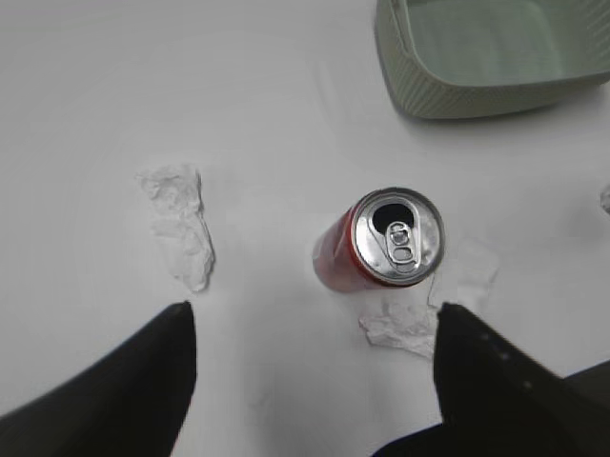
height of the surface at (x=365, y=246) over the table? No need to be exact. Its height is 14 cm.
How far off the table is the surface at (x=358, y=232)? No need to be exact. It's 14 cm up.
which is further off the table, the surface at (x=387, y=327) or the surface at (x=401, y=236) It's the surface at (x=401, y=236).
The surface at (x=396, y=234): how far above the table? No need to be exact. Its height is 14 cm.
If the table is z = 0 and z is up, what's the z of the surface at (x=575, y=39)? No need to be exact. Its height is 2 cm.
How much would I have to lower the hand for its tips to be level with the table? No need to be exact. The drop is 26 cm.
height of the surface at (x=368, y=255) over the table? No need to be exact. It's 14 cm up.
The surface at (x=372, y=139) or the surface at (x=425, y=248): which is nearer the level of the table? The surface at (x=372, y=139) is lower.
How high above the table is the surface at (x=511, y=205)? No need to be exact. Its height is 0 cm.
